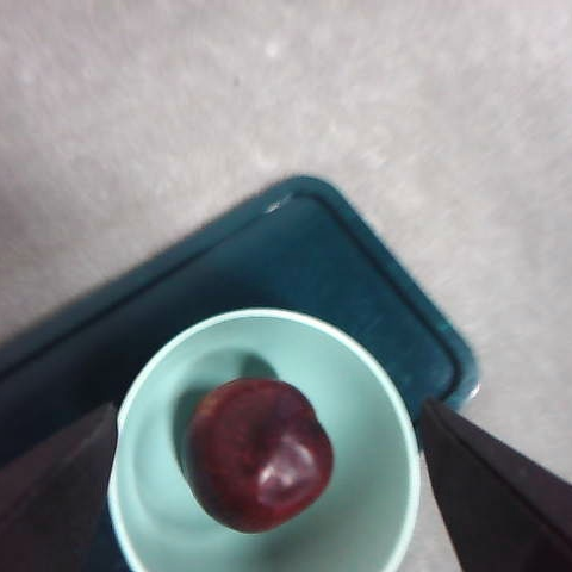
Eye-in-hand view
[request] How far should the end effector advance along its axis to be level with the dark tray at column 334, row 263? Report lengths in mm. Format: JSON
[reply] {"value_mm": 191}
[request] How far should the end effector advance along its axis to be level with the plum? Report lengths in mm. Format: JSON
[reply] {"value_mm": 70}
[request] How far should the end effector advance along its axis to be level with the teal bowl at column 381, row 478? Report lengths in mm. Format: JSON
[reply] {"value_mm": 84}
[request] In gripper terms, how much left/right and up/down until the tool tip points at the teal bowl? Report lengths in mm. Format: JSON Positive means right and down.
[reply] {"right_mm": 46, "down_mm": 87}
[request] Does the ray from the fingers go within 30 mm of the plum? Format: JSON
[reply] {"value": false}
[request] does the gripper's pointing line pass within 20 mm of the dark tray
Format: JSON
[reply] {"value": false}
